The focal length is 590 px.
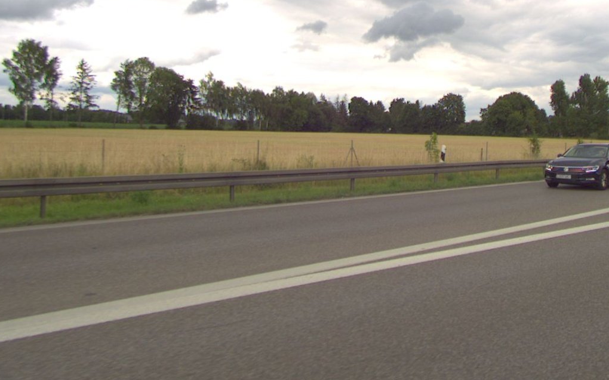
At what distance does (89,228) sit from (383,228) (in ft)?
15.4

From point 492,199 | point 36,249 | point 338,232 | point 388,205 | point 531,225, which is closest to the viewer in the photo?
point 36,249

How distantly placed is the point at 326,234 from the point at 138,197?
5740mm

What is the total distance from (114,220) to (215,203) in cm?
265

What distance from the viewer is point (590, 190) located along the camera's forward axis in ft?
56.0

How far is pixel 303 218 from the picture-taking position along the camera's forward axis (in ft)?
35.5

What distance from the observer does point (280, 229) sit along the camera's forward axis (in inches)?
375

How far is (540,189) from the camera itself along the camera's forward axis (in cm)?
1716

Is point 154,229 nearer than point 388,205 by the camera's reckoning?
Yes

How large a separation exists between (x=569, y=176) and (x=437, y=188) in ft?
15.7

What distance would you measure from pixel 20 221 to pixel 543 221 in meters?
9.03

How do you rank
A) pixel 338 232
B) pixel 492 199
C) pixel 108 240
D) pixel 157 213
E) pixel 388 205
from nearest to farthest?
1. pixel 108 240
2. pixel 338 232
3. pixel 157 213
4. pixel 388 205
5. pixel 492 199

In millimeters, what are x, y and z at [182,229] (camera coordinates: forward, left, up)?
(9608, 1912, -585)

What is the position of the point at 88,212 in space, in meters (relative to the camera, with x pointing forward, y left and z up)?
(11.07, 3.89, -0.37)

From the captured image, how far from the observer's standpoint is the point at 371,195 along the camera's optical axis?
15.2 m

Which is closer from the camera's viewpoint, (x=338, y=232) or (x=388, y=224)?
(x=338, y=232)

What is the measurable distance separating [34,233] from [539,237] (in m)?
7.56

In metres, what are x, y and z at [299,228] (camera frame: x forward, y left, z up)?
(9.71, 0.07, -0.60)

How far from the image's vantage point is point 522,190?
1688 cm

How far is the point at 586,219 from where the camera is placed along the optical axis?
1077 cm

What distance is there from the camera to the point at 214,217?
35.9ft

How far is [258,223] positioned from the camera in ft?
33.4

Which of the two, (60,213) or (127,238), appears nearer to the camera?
(127,238)
